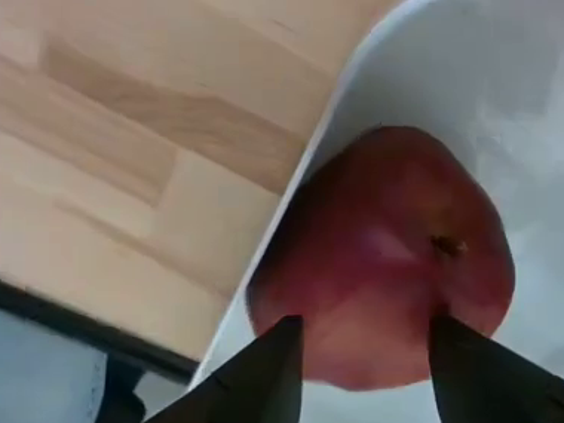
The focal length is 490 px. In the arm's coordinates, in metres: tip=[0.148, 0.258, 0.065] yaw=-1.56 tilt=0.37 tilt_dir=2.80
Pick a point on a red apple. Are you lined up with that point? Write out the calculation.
Red apple: pixel (388, 254)
Going straight down, the gripper lands at: (382, 323)
Error right in the image ≈ -0.001 m
Error up in the image ≈ 0.015 m
Image right, in the arm's axes = (cos(yaw), sin(yaw)) = (cos(-1.56), sin(-1.56)) = (0.011, -1.000)
Image up, in the arm's axes = (-sin(yaw), cos(yaw)) = (1.000, 0.011)
Move = error right * image right + error up * image up = -0.001 * (0.011, -1.000) + 0.015 * (1.000, 0.011) = (0.015, 0.001) m
Target = tip + move = (0.148, 0.258) + (0.015, 0.001) = (0.163, 0.259) m
Length of the move = sqrt(0.015^2 + 0.001^2) = 0.015 m
Lined up (within 0.02 m)? 0.015 < 0.02, so yes
